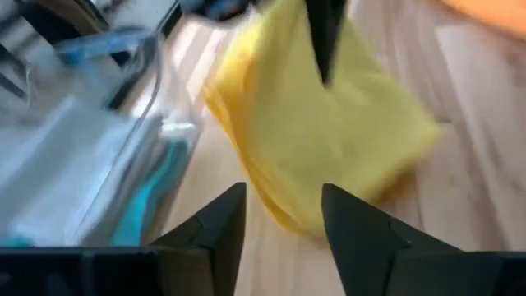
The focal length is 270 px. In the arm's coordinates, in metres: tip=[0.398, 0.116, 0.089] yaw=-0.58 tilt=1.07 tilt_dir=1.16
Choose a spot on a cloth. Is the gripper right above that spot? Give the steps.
Cloth: at (505, 15)
Spot straight below the gripper: (322, 267)
Offset right in the image ≈ 0.205 m
Offset up in the image ≈ 0.206 m
Image right, in the arm's axes = (cos(yaw), sin(yaw)) = (cos(-0.58), sin(-0.58)) = (0.836, -0.548)
Image up, in the arm's axes = (-sin(yaw), cos(yaw)) = (0.548, 0.836)
Move = offset right * image right + offset up * image up = 0.205 * (0.836, -0.548) + 0.206 * (0.548, 0.836) = (0.284, 0.060) m
New position = tip + move = (0.398, 0.116) + (0.284, 0.060) = (0.682, 0.176) m
Distance to move = sqrt(0.284^2 + 0.060^2) = 0.290 m
Lined up (within 0.02 m)? 0.290 >= 0.02, so no
